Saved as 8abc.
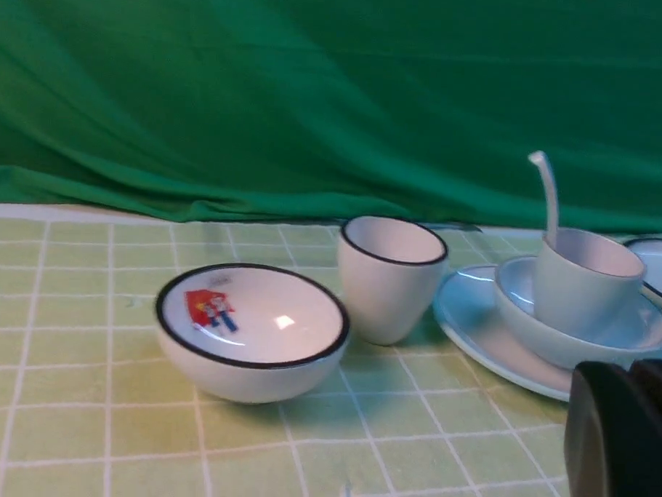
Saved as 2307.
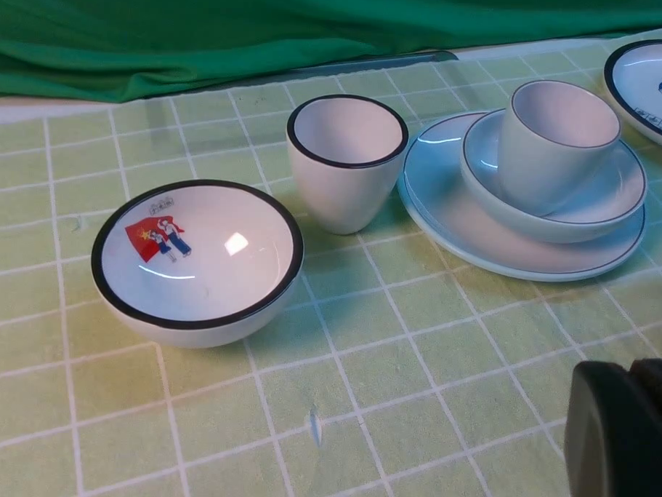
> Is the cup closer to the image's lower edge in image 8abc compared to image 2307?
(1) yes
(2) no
(1) yes
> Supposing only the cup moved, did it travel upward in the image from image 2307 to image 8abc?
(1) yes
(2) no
(2) no
